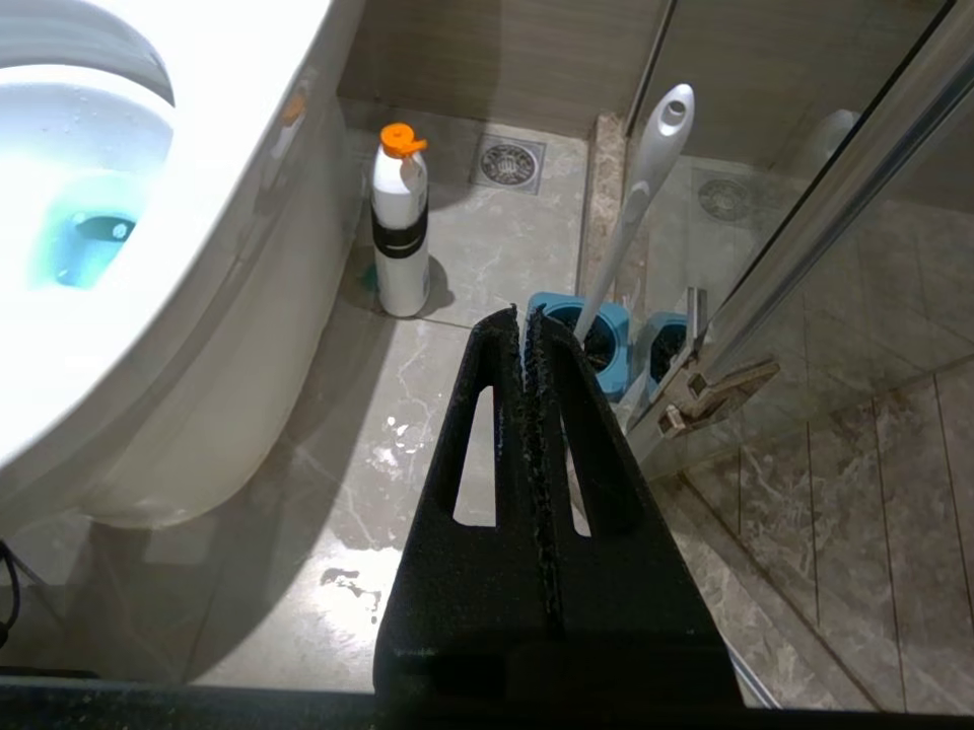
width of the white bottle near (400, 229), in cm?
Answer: Approx. 5.8 centimeters.
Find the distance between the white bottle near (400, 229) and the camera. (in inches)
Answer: Approx. 26.6 inches.
